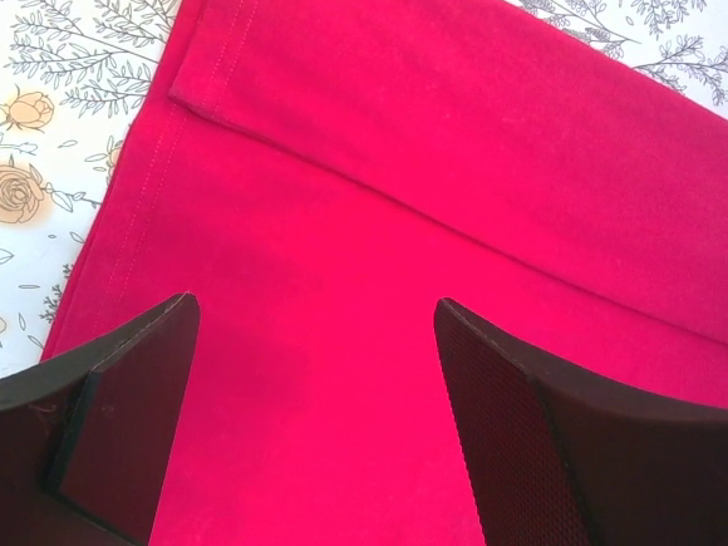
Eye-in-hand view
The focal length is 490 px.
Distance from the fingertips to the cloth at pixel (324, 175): eleven centimetres.
